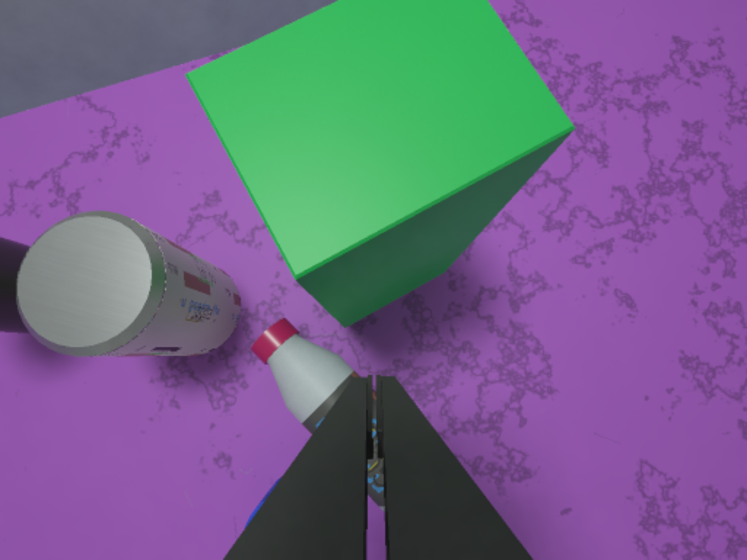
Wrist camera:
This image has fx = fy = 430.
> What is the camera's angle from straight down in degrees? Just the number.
10
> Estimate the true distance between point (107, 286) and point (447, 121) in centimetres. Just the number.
16.1
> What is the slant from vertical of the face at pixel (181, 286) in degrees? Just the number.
0
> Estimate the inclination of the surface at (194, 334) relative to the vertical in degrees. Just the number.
0
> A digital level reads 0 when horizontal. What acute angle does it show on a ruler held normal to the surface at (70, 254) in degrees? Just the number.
90
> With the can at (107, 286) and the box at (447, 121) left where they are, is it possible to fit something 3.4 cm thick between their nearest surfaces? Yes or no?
Yes
